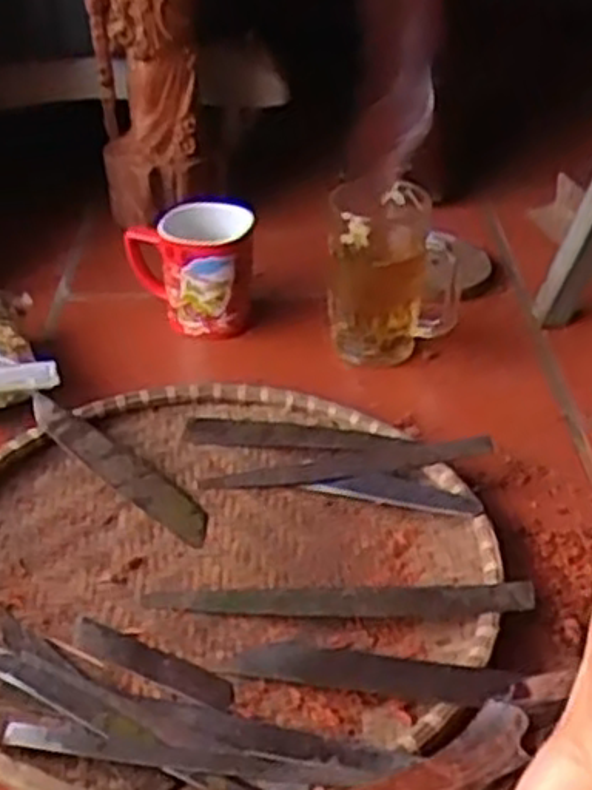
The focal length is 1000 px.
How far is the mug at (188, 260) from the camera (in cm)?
83.2
